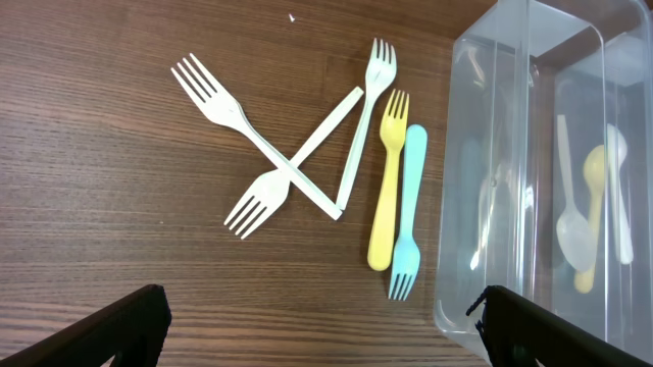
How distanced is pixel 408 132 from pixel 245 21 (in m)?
0.172

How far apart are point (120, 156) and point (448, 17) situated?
13.13 inches

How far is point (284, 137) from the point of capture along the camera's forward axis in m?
0.276

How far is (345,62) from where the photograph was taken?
0.302 m

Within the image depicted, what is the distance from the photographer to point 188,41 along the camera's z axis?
264 millimetres

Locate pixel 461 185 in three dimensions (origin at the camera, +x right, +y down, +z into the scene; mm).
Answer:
(126, 1, 308)

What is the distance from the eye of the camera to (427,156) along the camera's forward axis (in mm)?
312

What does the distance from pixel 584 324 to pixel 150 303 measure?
0.415 m

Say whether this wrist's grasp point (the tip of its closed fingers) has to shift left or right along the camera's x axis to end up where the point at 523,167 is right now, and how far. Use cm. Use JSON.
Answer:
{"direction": "right", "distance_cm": 13.5}

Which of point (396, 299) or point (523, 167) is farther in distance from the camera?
point (396, 299)

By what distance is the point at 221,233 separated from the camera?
25.2 centimetres

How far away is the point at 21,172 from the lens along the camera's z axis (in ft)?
0.726

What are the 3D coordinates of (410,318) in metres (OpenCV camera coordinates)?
(0.073, 0.116, 0.286)

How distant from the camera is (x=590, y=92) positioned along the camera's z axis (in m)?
0.344

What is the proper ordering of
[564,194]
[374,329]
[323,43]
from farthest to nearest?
1. [564,194]
2. [323,43]
3. [374,329]

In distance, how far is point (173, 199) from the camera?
9.67 inches

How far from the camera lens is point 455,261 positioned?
30.2 centimetres

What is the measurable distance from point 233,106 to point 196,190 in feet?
0.234

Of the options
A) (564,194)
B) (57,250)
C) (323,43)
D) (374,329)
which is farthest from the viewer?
(564,194)

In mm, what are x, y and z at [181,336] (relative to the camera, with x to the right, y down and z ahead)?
(-104, 109, 234)

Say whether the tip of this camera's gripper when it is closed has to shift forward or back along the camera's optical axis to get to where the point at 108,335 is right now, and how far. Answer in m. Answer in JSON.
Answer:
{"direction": "back", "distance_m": 0.025}

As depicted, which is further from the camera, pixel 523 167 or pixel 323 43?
pixel 323 43

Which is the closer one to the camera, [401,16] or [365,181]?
[365,181]

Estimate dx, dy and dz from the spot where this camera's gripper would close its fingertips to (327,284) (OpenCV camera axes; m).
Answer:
(0.001, 0.048, 0.174)

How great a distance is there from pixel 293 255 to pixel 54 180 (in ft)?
0.577

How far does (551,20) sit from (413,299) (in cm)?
28.4

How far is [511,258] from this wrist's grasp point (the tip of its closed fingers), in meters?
0.176
